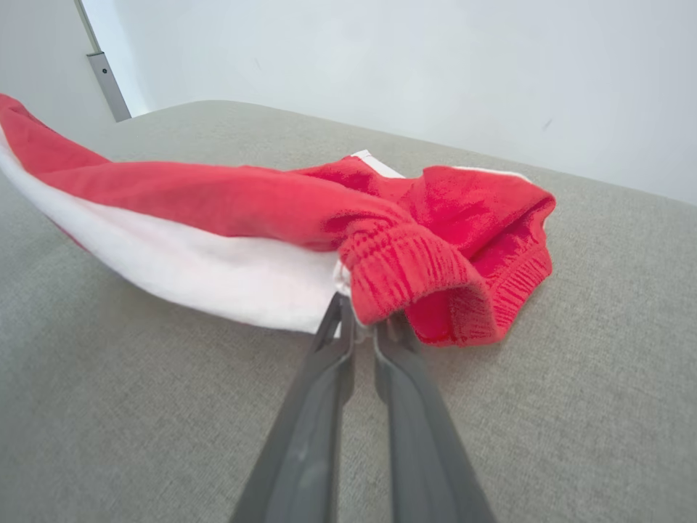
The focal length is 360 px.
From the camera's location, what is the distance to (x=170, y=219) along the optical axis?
0.543ft

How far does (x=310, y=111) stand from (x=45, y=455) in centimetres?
71.4

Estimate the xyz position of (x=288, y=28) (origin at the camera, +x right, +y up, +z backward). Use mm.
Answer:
(-111, 435, -702)

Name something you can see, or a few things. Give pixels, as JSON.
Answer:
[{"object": "ribbed waistband", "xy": [414, 280]}]

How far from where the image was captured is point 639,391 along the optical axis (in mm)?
151

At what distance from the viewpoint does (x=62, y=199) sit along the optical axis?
177 millimetres

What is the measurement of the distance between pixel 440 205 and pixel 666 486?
6.39 inches

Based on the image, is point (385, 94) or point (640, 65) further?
point (385, 94)

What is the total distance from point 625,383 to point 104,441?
25.3 centimetres

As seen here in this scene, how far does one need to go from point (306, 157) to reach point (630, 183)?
0.44 m

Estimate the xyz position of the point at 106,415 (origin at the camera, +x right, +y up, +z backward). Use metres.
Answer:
(-0.122, -0.078, -0.180)

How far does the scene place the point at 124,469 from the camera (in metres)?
0.16

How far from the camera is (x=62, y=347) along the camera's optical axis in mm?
215

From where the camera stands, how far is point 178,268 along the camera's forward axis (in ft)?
0.53

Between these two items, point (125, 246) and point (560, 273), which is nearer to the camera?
point (125, 246)

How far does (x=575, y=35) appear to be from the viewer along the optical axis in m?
0.43

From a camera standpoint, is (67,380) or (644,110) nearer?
(67,380)

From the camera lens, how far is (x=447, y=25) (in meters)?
0.53
